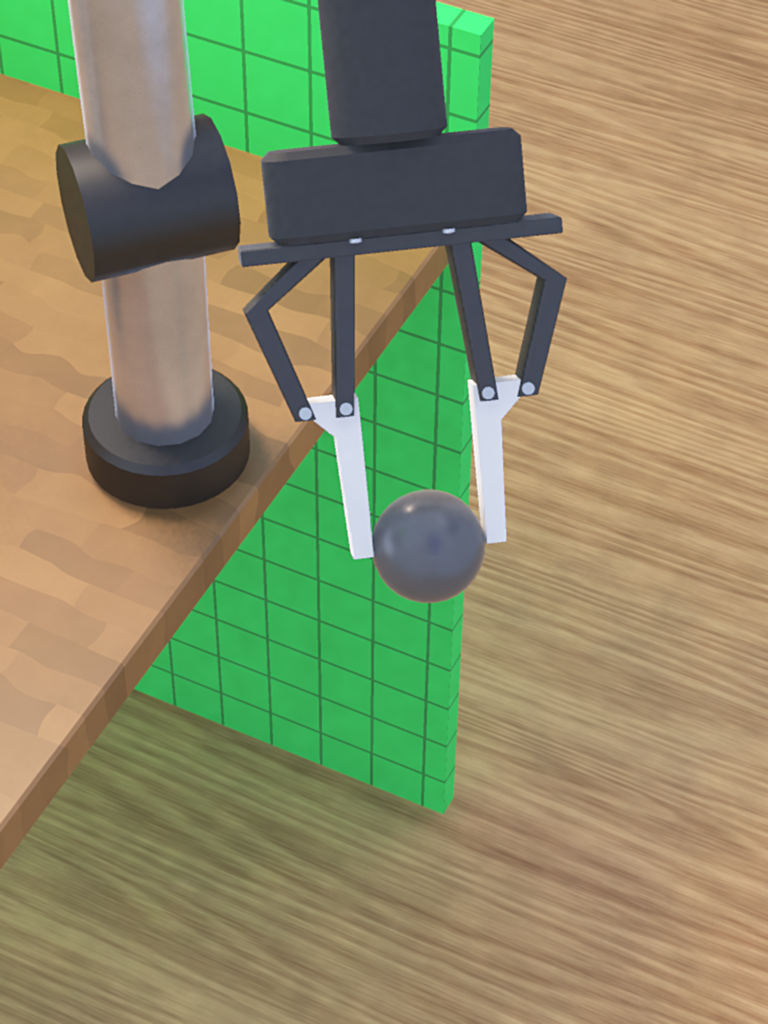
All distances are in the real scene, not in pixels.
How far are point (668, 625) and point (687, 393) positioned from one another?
0.314m

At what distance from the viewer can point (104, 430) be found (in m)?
1.316

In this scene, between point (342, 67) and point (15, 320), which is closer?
point (342, 67)

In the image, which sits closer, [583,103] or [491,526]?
[491,526]

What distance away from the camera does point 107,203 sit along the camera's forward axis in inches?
46.20

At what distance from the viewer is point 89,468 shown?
1334 mm

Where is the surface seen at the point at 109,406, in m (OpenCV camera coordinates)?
(-0.158, -0.061, 1.330)

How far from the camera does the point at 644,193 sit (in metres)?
2.556

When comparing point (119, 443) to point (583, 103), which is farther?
point (583, 103)

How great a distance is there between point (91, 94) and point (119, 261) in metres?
0.089

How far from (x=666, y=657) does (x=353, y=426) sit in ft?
4.204

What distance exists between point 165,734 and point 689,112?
1062 mm

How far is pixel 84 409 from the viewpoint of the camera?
1.333 m

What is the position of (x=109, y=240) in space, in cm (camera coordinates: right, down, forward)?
(-14.0, -13.9, 118.0)

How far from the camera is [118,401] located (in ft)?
4.273

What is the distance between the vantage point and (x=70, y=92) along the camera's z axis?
159.2 centimetres

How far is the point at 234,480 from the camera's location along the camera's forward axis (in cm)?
133.1
